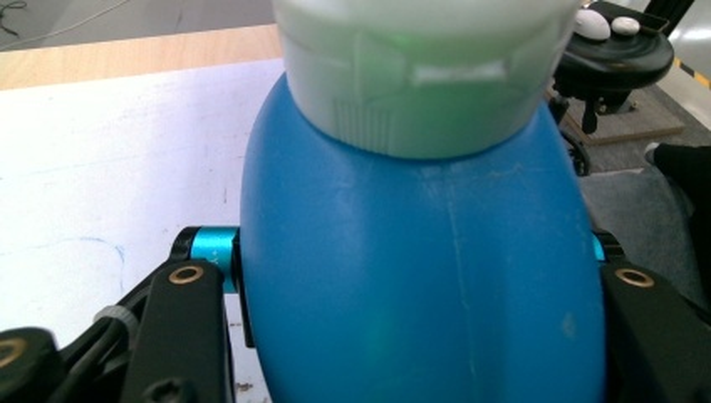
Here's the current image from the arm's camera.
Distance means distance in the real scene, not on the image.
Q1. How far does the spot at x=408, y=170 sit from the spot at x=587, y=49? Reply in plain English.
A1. It's about 87.7 centimeters.

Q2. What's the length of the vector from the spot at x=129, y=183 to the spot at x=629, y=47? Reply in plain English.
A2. I'd say 92.4 centimeters.

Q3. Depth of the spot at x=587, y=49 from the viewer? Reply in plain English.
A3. Around 74.5 centimeters.

